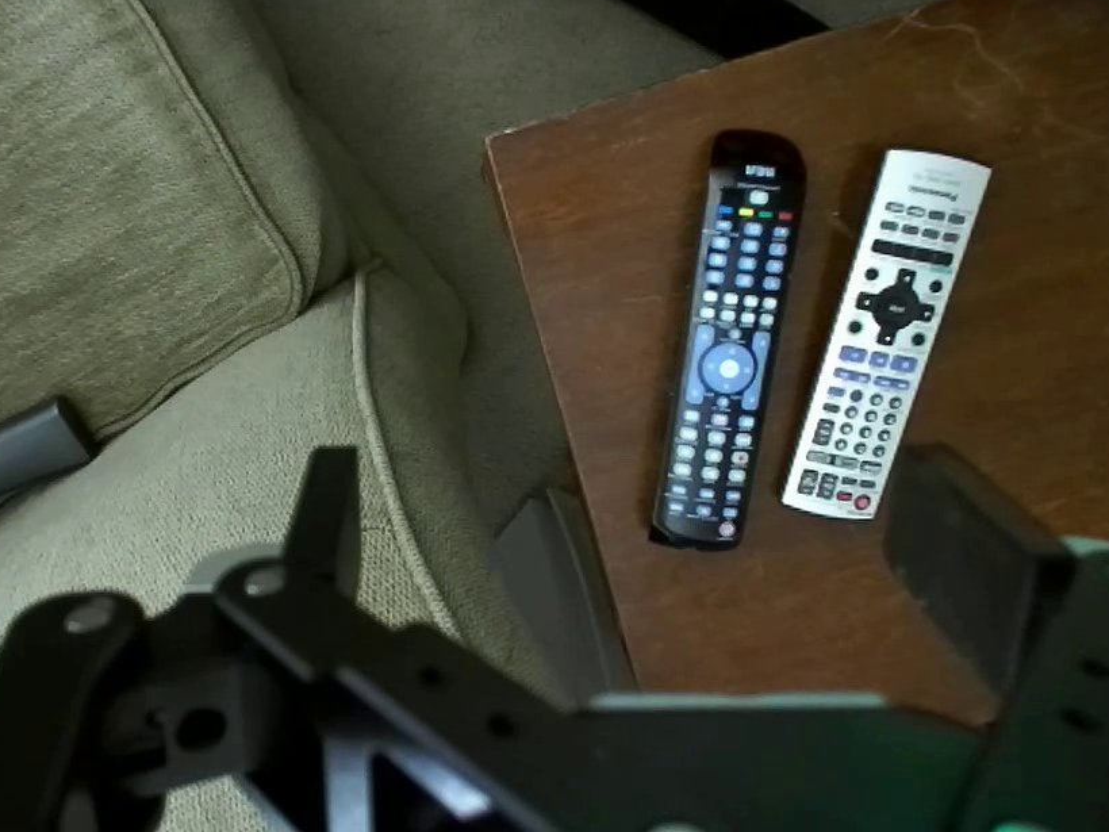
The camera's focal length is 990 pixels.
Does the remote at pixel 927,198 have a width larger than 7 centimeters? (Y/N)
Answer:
N
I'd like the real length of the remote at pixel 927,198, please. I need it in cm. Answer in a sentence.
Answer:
My estimate is 19 centimeters.
